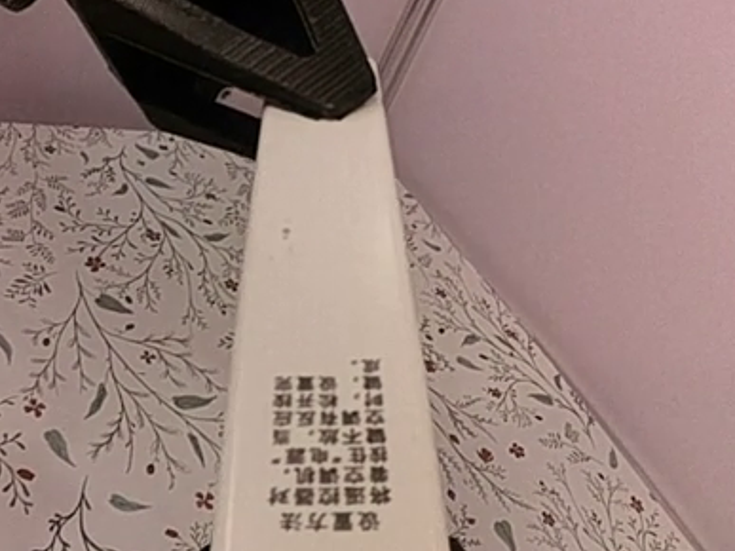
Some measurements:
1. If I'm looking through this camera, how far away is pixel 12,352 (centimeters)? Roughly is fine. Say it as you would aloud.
Forty-two centimetres.
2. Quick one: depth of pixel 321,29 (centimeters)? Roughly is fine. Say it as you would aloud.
Fourteen centimetres.
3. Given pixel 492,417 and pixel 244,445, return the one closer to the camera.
Pixel 244,445.
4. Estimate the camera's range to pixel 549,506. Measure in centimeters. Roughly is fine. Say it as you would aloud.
Fifty-four centimetres.
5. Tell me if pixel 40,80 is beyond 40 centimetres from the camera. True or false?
True.
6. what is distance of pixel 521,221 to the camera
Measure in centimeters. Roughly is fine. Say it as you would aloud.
Seventy-seven centimetres.
